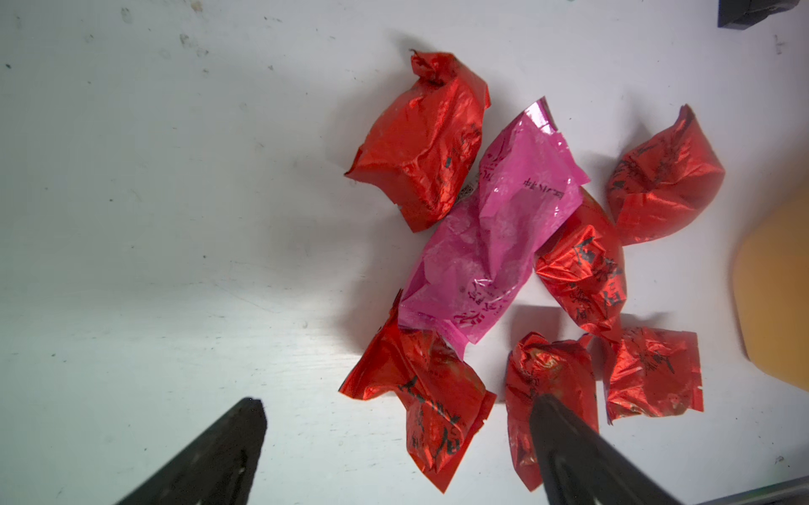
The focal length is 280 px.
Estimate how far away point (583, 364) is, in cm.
16.9
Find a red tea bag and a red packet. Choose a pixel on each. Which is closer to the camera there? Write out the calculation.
Red tea bag: pixel (667, 177), depth ≈ 17.3 cm
Red packet: pixel (417, 153), depth ≈ 12.8 cm
Comparison: 12.8 < 17.3
Closer: red packet
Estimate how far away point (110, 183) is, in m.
0.124
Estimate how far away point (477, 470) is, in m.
0.198
